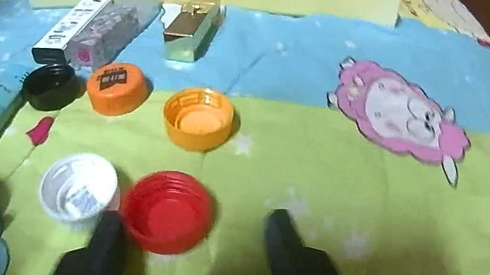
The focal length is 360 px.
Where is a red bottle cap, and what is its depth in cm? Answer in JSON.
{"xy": [167, 212], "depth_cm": 12.4}
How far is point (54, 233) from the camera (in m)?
0.126
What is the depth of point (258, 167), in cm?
14.7
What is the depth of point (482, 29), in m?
0.254
